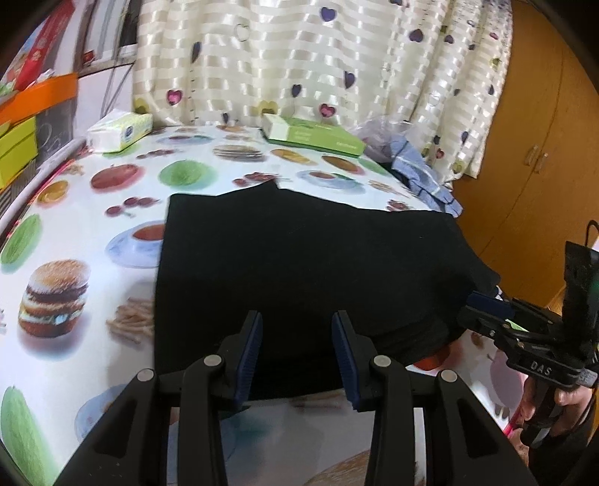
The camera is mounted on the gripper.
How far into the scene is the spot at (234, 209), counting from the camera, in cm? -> I'd estimate 23.0 centimeters.
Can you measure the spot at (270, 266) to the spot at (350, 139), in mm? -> Somewhere around 463 millimeters.
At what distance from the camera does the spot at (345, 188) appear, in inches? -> Approximately 14.3 inches.
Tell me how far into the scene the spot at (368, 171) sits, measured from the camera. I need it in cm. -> That's 47.4 centimeters.
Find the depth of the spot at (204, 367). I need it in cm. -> It's about 7.3 centimeters away.
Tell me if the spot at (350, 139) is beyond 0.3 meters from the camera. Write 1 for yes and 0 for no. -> 1
